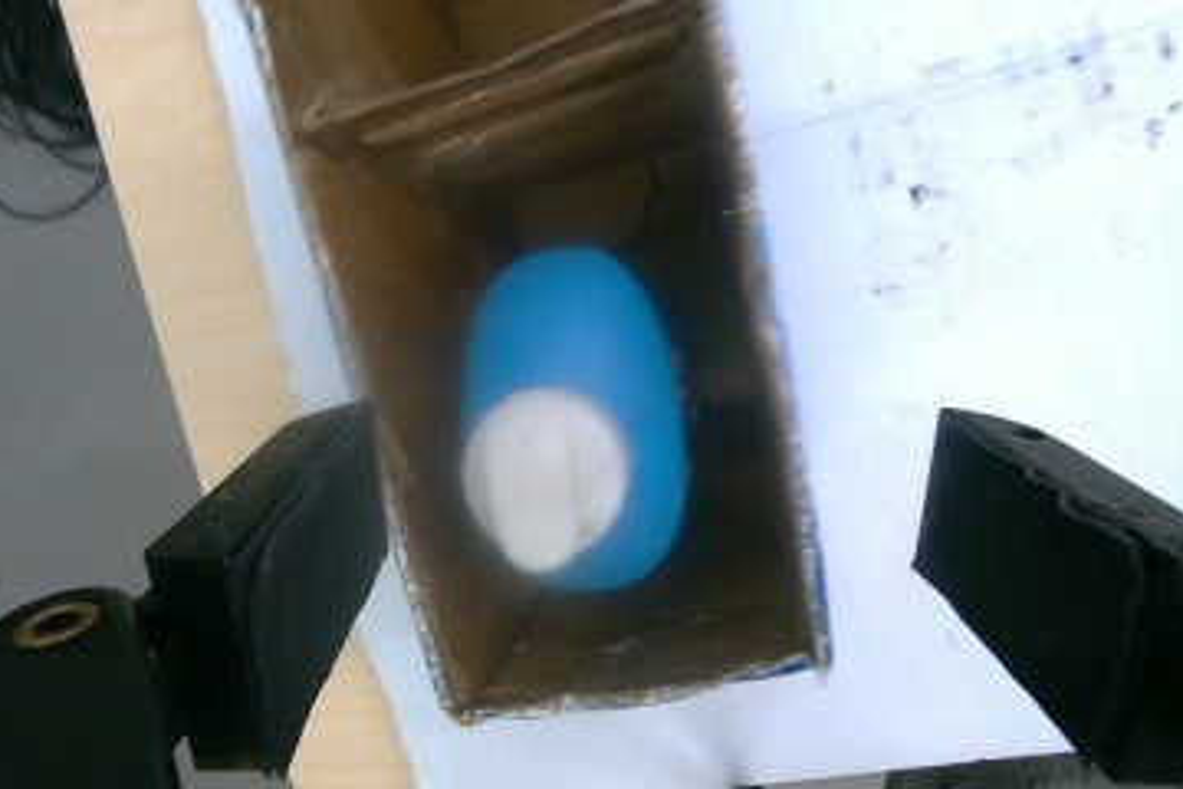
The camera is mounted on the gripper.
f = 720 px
What should the robot do to move the white cap at <547, 465> to where the box at <514, 126> is? Give the distances along the camera's left/right, up/down and forward/back. left: 1 cm, up: 9 cm, forward: 8 cm
Considering only width, is the white cap at <547, 465> narrow enough to pass between fingers opened to 7.2 cm? True or false? true
